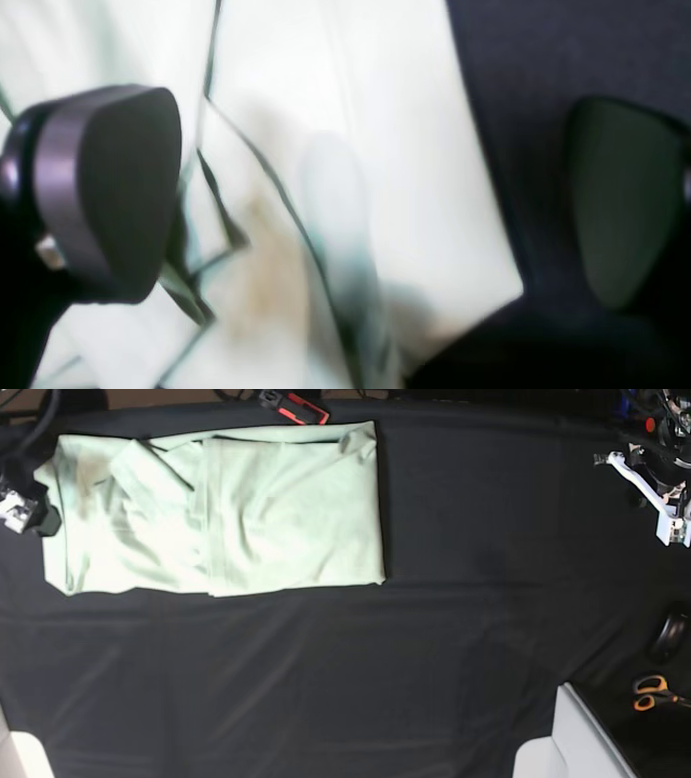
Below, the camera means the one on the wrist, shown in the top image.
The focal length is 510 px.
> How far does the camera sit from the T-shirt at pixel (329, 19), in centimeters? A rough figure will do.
Approximately 16 cm
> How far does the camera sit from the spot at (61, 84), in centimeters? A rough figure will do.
Approximately 17 cm
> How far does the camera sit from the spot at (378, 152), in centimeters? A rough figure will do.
Approximately 17 cm
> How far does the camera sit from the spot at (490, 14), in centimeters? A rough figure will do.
Approximately 14 cm
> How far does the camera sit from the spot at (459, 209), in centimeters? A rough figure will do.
Approximately 16 cm
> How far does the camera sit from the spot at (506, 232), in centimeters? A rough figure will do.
Approximately 16 cm
